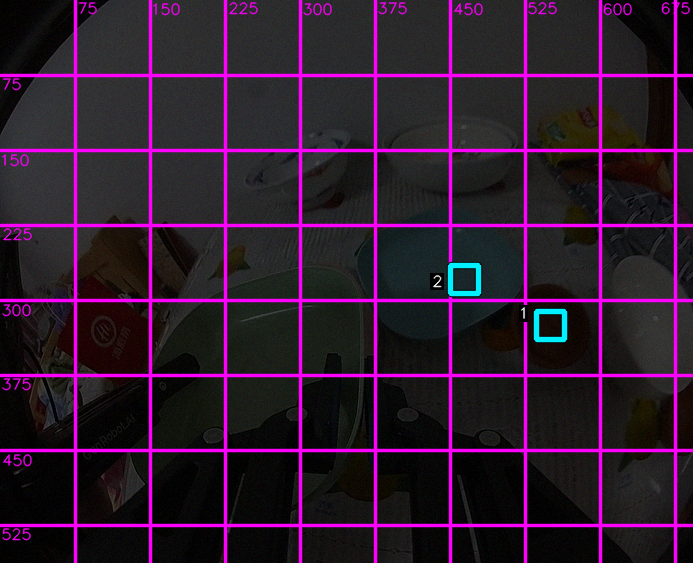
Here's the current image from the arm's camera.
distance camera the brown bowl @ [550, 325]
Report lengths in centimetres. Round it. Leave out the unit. 17
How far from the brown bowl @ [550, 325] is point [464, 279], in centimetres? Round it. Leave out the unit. 9
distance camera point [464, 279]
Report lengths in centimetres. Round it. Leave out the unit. 24
